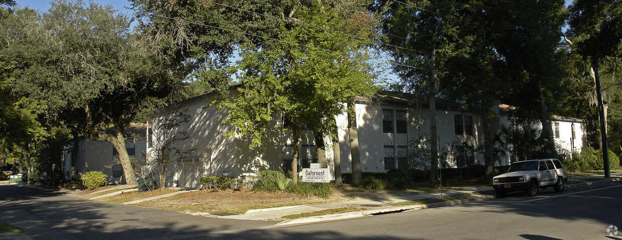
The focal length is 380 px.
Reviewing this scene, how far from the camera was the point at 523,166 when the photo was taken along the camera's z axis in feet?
58.9

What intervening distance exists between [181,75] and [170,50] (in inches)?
128

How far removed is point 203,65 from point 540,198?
16910 mm

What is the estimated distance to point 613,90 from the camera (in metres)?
40.2

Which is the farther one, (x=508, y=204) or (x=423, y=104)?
(x=423, y=104)

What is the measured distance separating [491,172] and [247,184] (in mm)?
16982

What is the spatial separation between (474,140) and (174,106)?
2496 cm

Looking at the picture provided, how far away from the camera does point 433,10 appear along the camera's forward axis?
2386 cm

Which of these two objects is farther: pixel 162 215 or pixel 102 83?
pixel 102 83

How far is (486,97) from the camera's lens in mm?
24516

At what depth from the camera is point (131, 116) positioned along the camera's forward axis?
1252 inches

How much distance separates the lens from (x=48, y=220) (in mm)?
12938

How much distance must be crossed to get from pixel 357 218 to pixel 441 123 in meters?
21.3

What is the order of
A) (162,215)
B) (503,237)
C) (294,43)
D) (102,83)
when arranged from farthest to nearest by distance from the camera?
(102,83), (294,43), (162,215), (503,237)

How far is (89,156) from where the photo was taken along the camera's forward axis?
43.2m

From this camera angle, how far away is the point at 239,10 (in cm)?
1825

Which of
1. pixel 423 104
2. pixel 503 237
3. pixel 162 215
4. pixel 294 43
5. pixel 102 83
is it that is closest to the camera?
pixel 503 237

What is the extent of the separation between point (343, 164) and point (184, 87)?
12.1 metres

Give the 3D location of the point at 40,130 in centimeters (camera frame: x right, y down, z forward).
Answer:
(-1433, 54, 1994)

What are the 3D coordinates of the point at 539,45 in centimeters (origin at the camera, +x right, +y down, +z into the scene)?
(1493, -486, 2455)

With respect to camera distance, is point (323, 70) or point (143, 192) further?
point (143, 192)

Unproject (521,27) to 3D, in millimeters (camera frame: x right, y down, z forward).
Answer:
(13792, -6033, 24672)

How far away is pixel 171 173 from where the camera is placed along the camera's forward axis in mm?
27453
